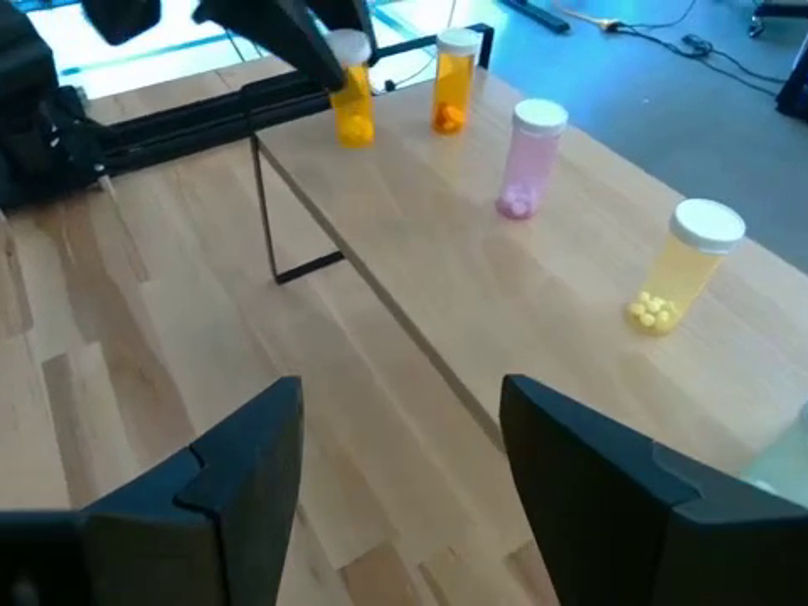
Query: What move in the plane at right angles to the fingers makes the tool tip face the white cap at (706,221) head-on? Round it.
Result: Move 13 cm right and 1 cm up.
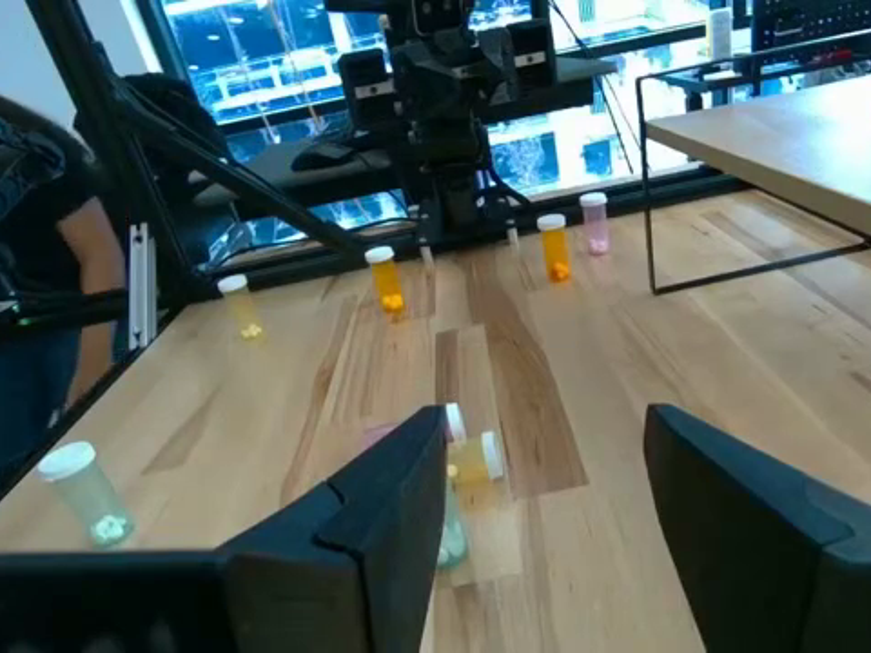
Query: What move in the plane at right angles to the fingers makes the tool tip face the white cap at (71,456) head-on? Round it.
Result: Move 26 cm left and 13 cm down.
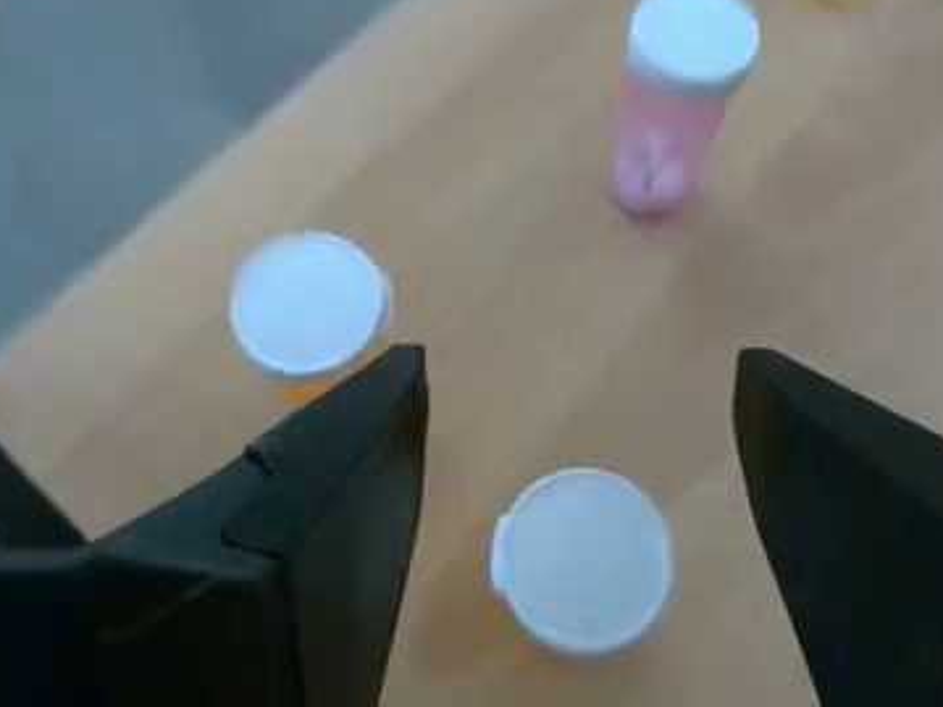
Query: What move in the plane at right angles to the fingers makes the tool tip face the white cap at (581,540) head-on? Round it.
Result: Move 0 cm left and 3 cm down.
